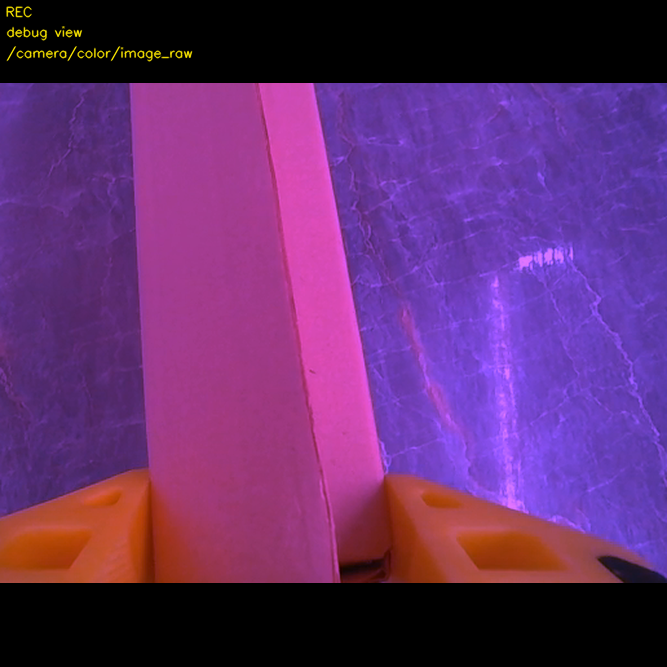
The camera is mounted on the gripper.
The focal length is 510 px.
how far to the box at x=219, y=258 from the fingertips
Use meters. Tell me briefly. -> approx 0.045 meters
